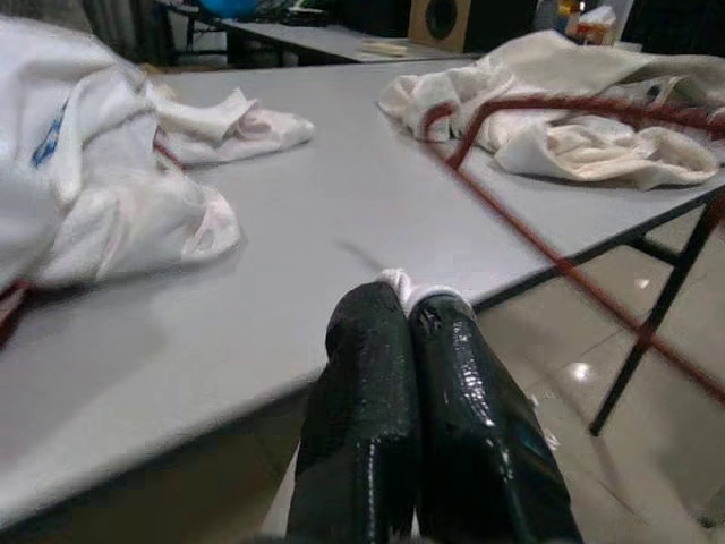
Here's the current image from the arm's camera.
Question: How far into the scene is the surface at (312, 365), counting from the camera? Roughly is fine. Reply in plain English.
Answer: From the lens, the surface at (312, 365) is about 9 inches away.

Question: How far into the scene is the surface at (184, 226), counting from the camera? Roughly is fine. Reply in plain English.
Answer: From the lens, the surface at (184, 226) is about 11 inches away.

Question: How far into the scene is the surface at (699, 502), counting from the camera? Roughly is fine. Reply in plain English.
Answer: From the lens, the surface at (699, 502) is about 38 inches away.

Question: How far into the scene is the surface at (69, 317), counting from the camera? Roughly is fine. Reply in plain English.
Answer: From the lens, the surface at (69, 317) is about 10 inches away.

